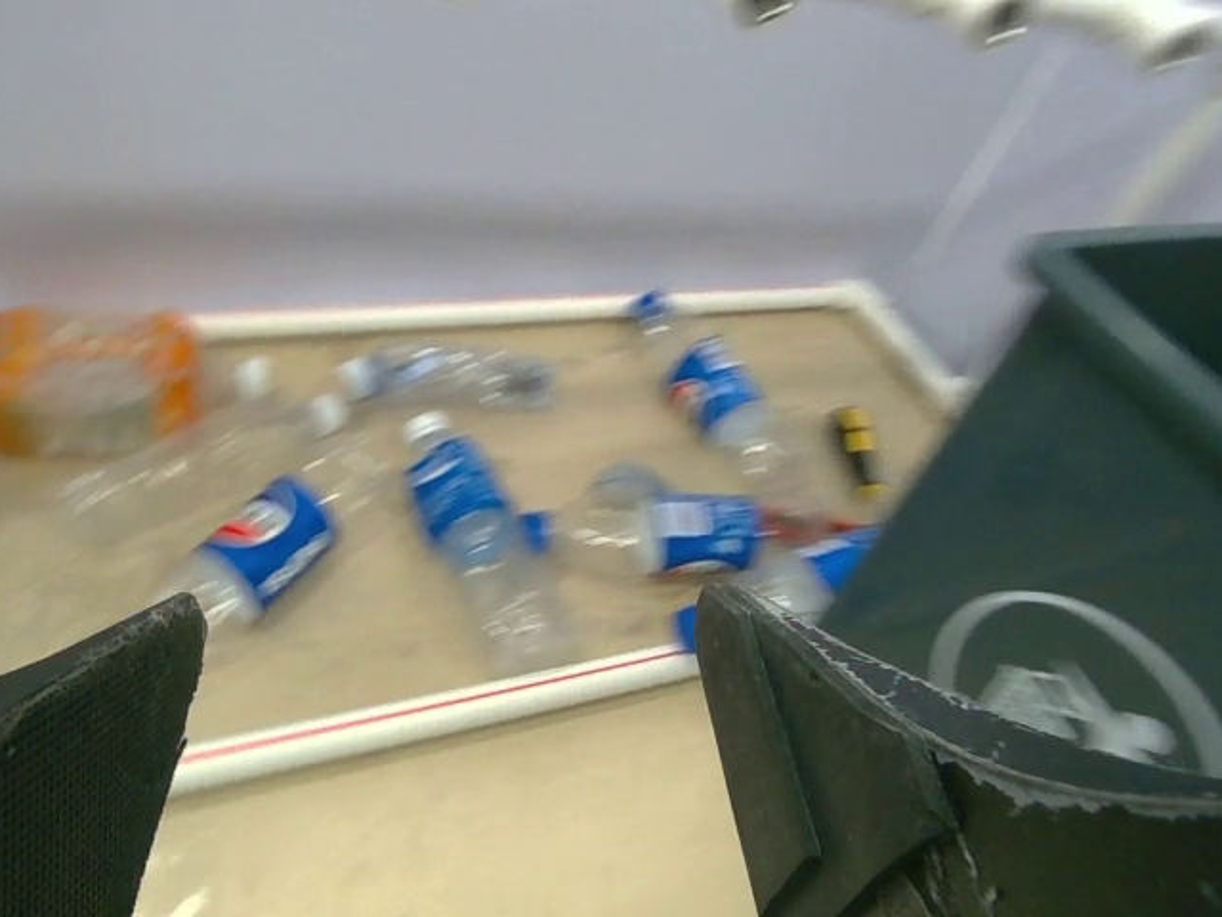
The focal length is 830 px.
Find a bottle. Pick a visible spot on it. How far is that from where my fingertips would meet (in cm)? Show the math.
Where the fingertips would meet: at (464, 599), depth ~ 14.8 cm
Bottle: at (457, 497), depth ~ 56.3 cm
Forward = object depth - fingertip depth = 56.3 - 14.8 = 41.5 cm
Right of the fingertips ~ -2.5 cm
Down from the fingertips ~ 0.0 cm
Straight-line distance = sqrt(forward**2 + right**2 + down**2) = sqrt(41.5**2 + (-2.5)**2 + 0.0**2) = 41.6 cm
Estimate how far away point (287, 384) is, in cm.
68.4
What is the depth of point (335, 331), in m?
0.73
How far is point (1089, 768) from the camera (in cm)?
7.0
